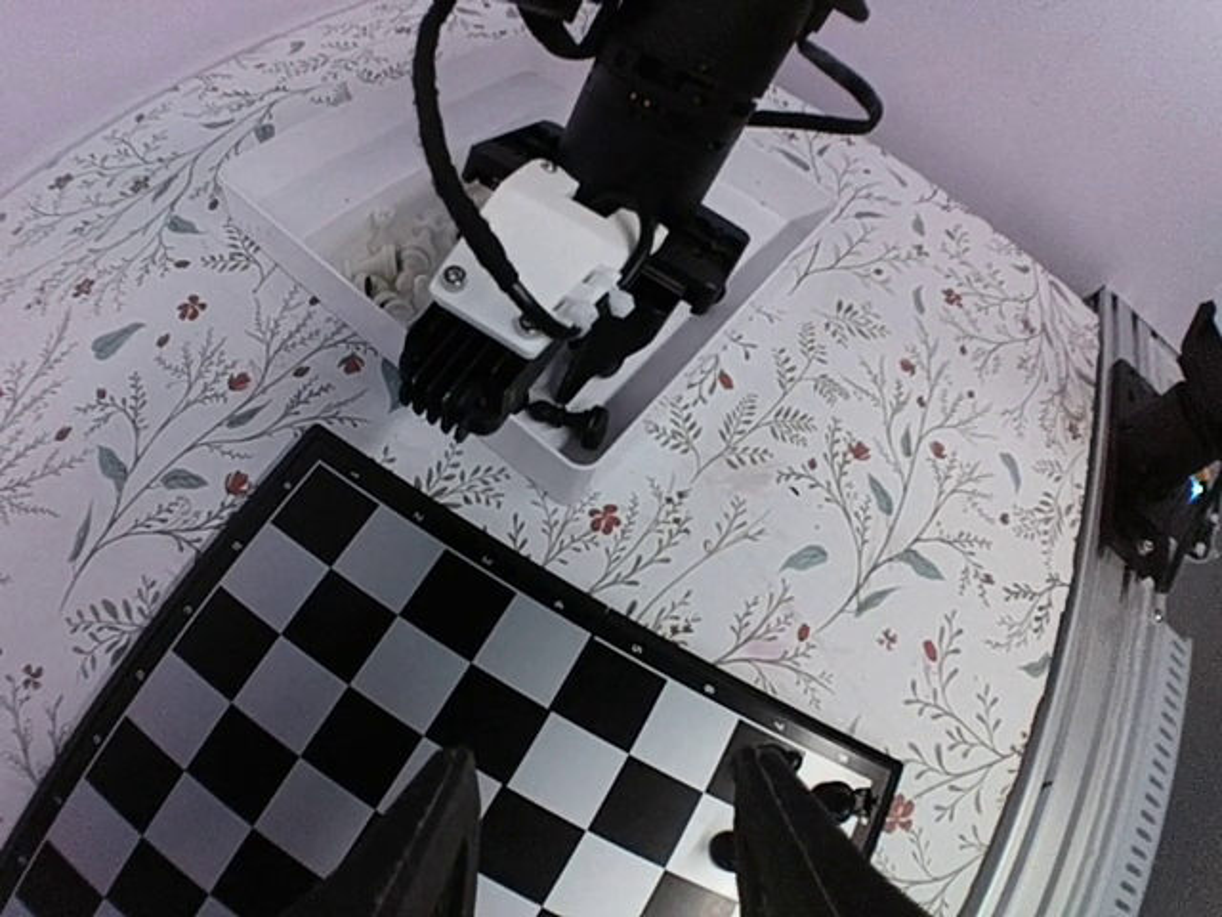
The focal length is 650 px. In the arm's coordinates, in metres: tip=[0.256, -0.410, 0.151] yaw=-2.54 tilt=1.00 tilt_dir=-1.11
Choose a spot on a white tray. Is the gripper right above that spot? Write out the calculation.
White tray: at (302, 191)
Spot straight below the gripper: (529, 789)
Offset right in the image ≈ -0.153 m
Offset up in the image ≈ 0.295 m
Image right, in the arm's axes = (cos(yaw), sin(yaw)) = (cos(-2.54), sin(-2.54)) = (-0.824, -0.566)
Image up, in the arm's axes = (-sin(yaw), cos(yaw)) = (0.566, -0.824)
Move = offset right × image right + offset up × image up = -0.153 × (-0.824, -0.566) + 0.295 × (0.566, -0.824) = (0.293, -0.156) m
Target = tip + move = (0.256, -0.410) + (0.293, -0.156) = (0.549, -0.566) m
Length of the move = √(0.293² + (-0.156)²) = 0.332 m
Lined up (within 0.02 m)? 0.332 ≥ 0.02, so no
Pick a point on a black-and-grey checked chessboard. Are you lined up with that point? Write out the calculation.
Black-and-grey checked chessboard: at (350, 635)
Spot straight below the gripper: (529, 789)
Offset right in the image ≈ -0.066 m
Offset up in the image ≈ 0.049 m
Image right, in the arm's axes = (cos(yaw), sin(yaw)) = (cos(-2.54), sin(-2.54)) = (-0.824, -0.566)
Image up, in the arm's axes = (-sin(yaw), cos(yaw)) = (0.566, -0.824)
Move = offset right × image right + offset up × image up = -0.066 × (-0.824, -0.566) + 0.049 × (0.566, -0.824) = (0.082, -0.003) m
Target = tip + move = (0.256, -0.410) + (0.082, -0.003) = (0.338, -0.413) m
Length of the move = √(0.082² + (-0.003)²) = 0.082 m
Lined up (within 0.02 m)? 0.082 ≥ 0.02, so no
